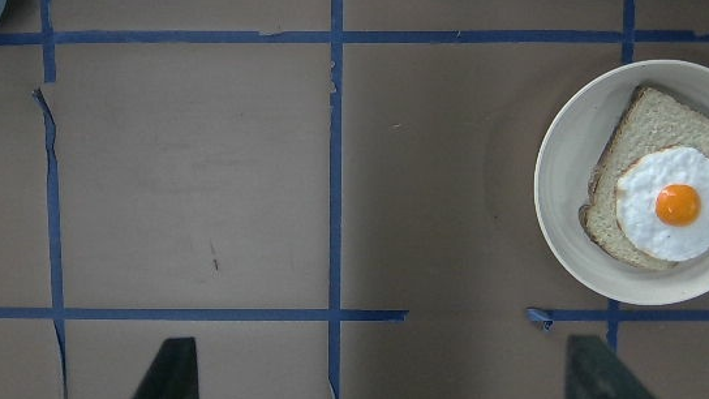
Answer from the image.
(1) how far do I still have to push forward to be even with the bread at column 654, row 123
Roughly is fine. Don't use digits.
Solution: thirteen inches
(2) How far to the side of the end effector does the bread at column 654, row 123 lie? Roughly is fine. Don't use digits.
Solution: right ten inches
